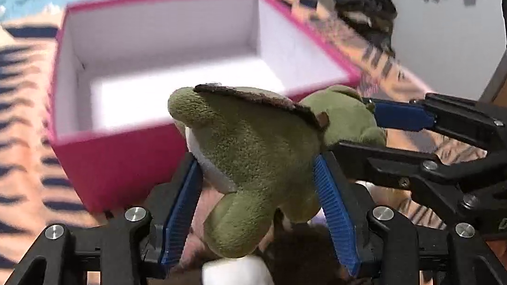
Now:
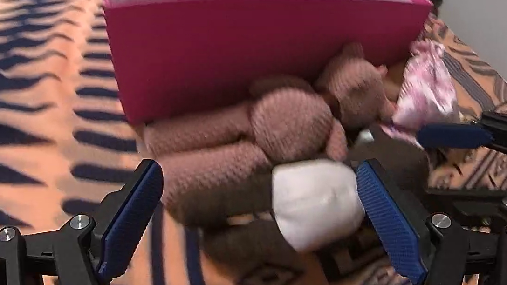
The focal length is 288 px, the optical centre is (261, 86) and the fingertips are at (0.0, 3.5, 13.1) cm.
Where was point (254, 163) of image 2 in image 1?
[193, 251]
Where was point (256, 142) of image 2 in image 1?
[194, 233]
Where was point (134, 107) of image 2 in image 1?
[91, 200]
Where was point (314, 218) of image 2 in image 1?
out of view
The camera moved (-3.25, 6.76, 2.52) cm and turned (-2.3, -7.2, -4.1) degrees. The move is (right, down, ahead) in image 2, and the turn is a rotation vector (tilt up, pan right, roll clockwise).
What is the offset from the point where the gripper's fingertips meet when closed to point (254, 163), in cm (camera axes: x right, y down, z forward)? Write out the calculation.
In image 1: (193, 251)
Lens distortion: too large to triangulate
Depth ≈ 17.6 cm
Right of the camera = (x - centre x) * depth / focal length = (254 - 261) * 17.6 / 288 = -0.4 cm
Down from the camera = (y - centre y) * depth / focal length = (163 - 86) * 17.6 / 288 = 4.7 cm
Offset = (right, down, depth) - fingertips = (-0.4, 4.7, 17.6) - (0.0, 3.5, 13.1) = (-0.4, 1.2, 4.5) cm
Between the fingers? no
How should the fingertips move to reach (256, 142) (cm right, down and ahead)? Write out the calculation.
In image 1: (194, 233)
Lens distortion: too large to triangulate
Depth ≈ 18.3 cm
Right of the camera = (x - centre x) * depth / focal length = (256 - 261) * 18.3 / 288 = -0.3 cm
Down from the camera = (y - centre y) * depth / focal length = (142 - 86) * 18.3 / 288 = 3.6 cm
Offset = (right, down, depth) - fingertips = (-0.3, 3.6, 18.3) - (0.0, 3.5, 13.1) = (-0.3, 0.1, 5.2) cm
Between the fingers? no
